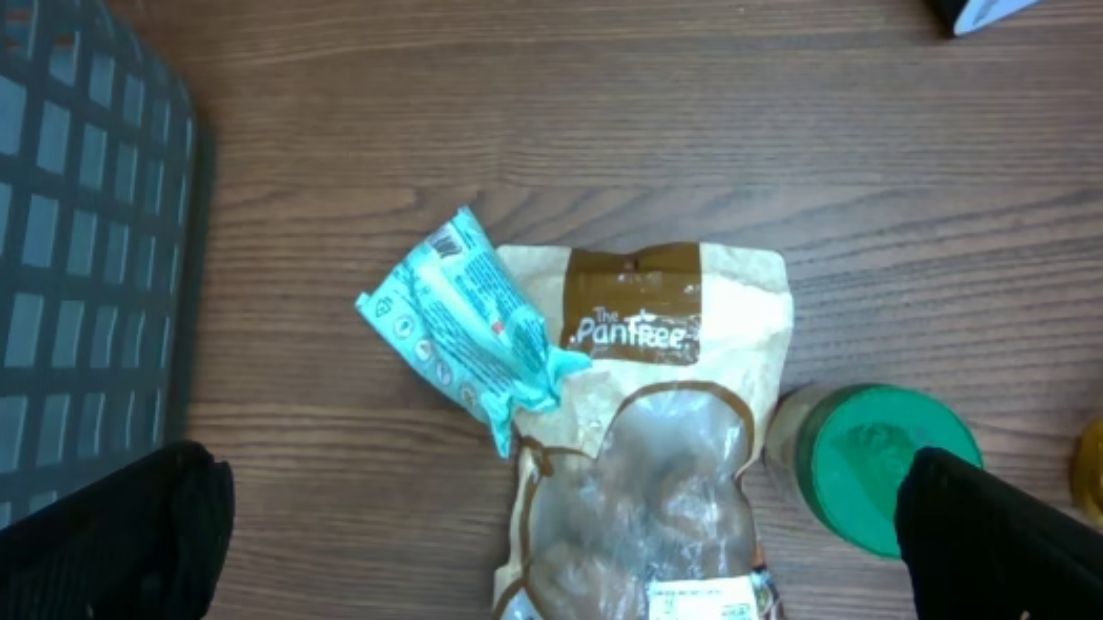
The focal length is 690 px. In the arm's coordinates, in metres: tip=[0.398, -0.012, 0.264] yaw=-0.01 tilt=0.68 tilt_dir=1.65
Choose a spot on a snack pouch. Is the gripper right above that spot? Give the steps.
Snack pouch: pixel (635, 545)
Spot straight below the gripper: (579, 421)
Error right in the picture ~ 0.025 m
Error up in the picture ~ -0.055 m
Picture right, in the arm's axes = (cos(yaw), sin(yaw)) = (cos(-0.01), sin(-0.01)) = (1.000, -0.010)
Picture up, in the arm's axes = (-sin(yaw), cos(yaw)) = (0.010, 1.000)
Move = error right * picture right + error up * picture up = 0.025 * (1.000, -0.010) + (-0.055) * (0.010, 1.000) = (0.024, -0.055) m
New position = tip + move = (0.398, -0.012) + (0.024, -0.055) = (0.422, -0.067) m
Distance to move = sqrt(0.024**2 + (-0.055)**2) = 0.060 m
Lined up (within 0.02 m)? 0.060 >= 0.02, so no
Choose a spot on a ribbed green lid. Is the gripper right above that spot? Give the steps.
Ribbed green lid: pixel (872, 423)
Spot straight below the gripper: (579, 421)
Error right in the picture ~ 0.116 m
Error up in the picture ~ 0.002 m
Picture right, in the arm's axes = (cos(yaw), sin(yaw)) = (cos(-0.01), sin(-0.01)) = (1.000, -0.010)
Picture up, in the arm's axes = (-sin(yaw), cos(yaw)) = (0.010, 1.000)
Move = error right * picture right + error up * picture up = 0.116 * (1.000, -0.010) + 0.002 * (0.010, 1.000) = (0.116, 0.001) m
New position = tip + move = (0.398, -0.012) + (0.116, 0.001) = (0.514, -0.011) m
Distance to move = sqrt(0.116**2 + 0.001**2) = 0.116 m
Lined up (within 0.02 m)? 0.116 >= 0.02, so no
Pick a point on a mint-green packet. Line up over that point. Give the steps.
Mint-green packet: pixel (448, 312)
Spot straight below the gripper: (579, 421)
Error right in the picture ~ -0.065 m
Error up in the picture ~ 0.051 m
Picture right, in the arm's axes = (cos(yaw), sin(yaw)) = (cos(-0.01), sin(-0.01)) = (1.000, -0.010)
Picture up, in the arm's axes = (-sin(yaw), cos(yaw)) = (0.010, 1.000)
Move = error right * picture right + error up * picture up = -0.065 * (1.000, -0.010) + 0.051 * (0.010, 1.000) = (-0.064, 0.052) m
New position = tip + move = (0.398, -0.012) + (-0.064, 0.052) = (0.334, 0.040) m
Distance to move = sqrt((-0.064)**2 + 0.052**2) = 0.082 m
Already lined up (within 0.02 m)? 0.082 >= 0.02, so no
